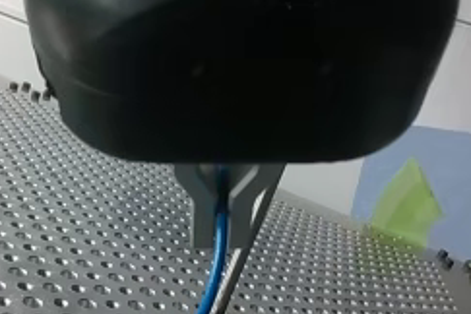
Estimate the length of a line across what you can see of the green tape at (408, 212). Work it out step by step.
Physical size ≈ 6.8 cm
Opposite edges: (385, 190), (439, 217)
Size in pixels = √((439 - 385)² + (217 - 190)²) = 60 px
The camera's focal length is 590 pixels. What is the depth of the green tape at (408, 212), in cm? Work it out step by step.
Distance = focal length · physical size / size in pixels = 590 · 6.8 / 60 = 66.9 cm
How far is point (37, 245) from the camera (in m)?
0.335
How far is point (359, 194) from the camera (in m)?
0.986
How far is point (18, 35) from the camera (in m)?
1.208
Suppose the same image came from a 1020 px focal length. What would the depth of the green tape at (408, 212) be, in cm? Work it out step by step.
Distance = focal length · physical size / size in pixels = 1020 · 6.8 / 60 = 115.6 cm
